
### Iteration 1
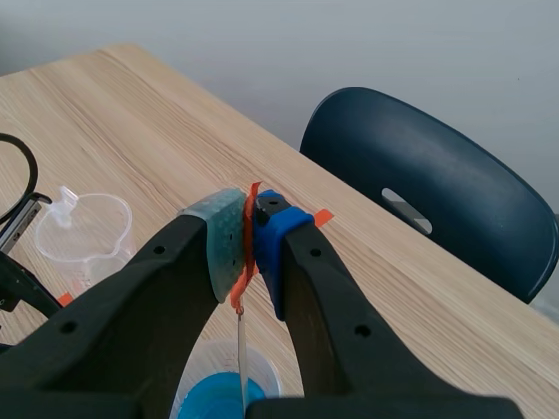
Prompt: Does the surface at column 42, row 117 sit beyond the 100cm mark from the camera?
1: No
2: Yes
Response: 1

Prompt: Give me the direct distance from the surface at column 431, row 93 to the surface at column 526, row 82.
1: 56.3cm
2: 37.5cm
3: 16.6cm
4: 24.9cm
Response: 4

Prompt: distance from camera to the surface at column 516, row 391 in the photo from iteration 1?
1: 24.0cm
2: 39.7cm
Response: 2


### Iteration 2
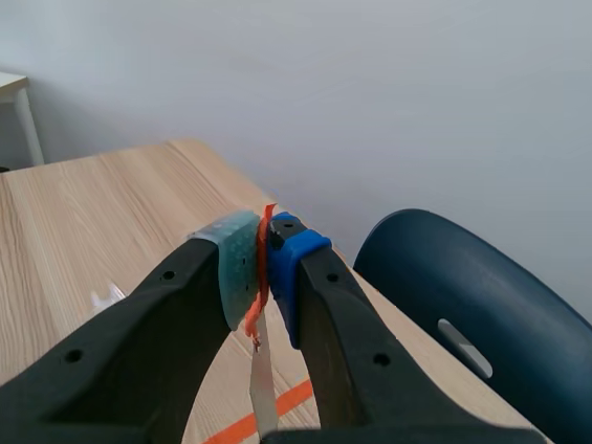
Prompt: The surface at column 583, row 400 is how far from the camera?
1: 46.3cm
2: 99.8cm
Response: 1

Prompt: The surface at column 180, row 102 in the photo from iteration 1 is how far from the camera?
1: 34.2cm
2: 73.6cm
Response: 2


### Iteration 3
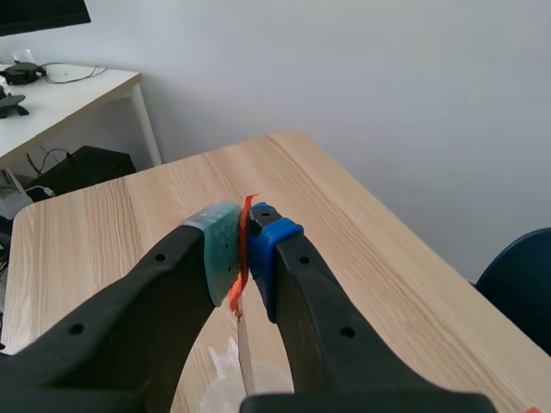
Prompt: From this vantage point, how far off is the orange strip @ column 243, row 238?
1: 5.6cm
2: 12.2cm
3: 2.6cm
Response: 2

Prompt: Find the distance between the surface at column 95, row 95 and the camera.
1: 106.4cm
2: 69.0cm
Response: 1

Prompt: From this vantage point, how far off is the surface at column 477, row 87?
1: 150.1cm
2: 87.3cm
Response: 2


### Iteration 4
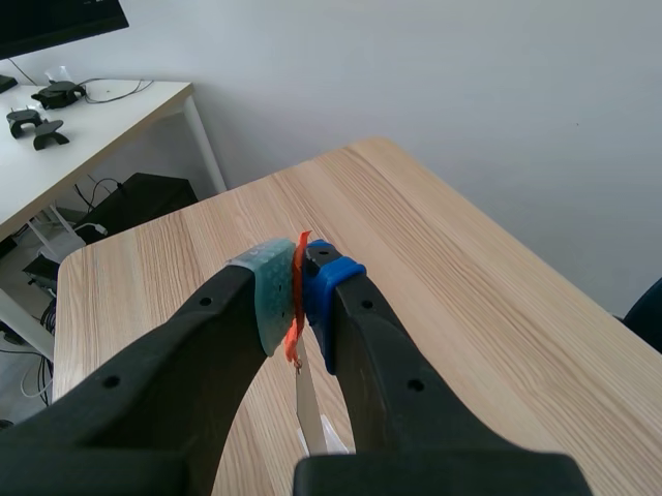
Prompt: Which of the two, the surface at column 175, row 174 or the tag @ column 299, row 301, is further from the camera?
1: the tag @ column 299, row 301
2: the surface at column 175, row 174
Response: 2

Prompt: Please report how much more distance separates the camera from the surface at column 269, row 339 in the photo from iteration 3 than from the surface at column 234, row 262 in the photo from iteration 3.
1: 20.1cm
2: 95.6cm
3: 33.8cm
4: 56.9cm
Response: 3

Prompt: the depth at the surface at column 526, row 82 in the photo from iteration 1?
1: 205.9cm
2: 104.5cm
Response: 2

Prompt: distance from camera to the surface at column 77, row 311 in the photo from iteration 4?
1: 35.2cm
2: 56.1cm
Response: 2

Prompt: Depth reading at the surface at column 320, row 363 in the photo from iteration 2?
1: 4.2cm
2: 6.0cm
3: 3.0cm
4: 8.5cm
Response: 4

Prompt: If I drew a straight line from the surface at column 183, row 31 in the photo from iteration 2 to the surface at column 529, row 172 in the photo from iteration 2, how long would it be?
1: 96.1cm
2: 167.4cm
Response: 1

